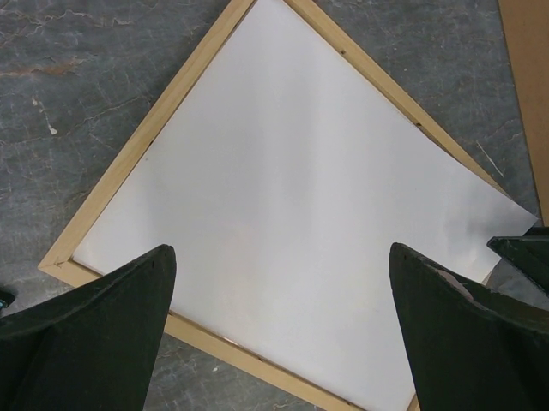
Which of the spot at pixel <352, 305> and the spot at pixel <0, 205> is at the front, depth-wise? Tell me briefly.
The spot at pixel <0, 205> is closest.
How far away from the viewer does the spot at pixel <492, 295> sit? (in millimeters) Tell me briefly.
Somewhere near 91 mm.
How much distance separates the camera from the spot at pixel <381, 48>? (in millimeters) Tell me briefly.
409 mm or so.
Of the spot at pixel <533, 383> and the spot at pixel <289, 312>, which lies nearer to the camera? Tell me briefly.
The spot at pixel <533, 383> is closer.
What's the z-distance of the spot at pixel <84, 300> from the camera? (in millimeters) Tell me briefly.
Close to 91 mm.
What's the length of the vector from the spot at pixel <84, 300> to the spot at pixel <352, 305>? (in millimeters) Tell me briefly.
Around 356 mm.
